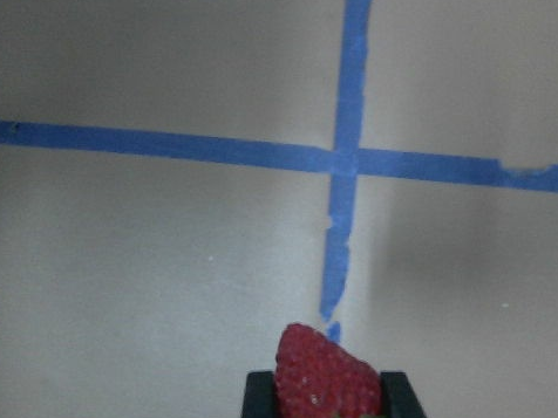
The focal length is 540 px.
(1) i need the depth for point (x=273, y=354)
Solution: 221 mm
(2) i need the depth for point (x=528, y=410)
Solution: 203 mm
(3) i need the depth for point (x=55, y=156)
Solution: 228 mm
(4) i need the depth for point (x=523, y=223)
Solution: 193 mm
(5) i need the depth for point (x=450, y=117)
Solution: 192 mm
(6) i need the depth for point (x=480, y=127)
Solution: 191 mm
(7) How far from the camera would you say point (x=381, y=98) is?
Solution: 196 mm
